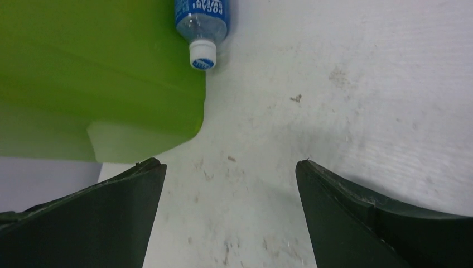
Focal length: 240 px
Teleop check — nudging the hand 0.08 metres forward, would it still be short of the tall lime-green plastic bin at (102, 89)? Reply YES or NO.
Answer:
YES
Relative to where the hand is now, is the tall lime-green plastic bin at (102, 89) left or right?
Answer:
left
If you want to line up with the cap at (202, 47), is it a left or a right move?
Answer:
left
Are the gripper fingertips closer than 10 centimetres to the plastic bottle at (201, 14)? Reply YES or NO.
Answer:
NO
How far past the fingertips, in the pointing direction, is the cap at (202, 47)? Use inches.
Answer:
6.7 inches
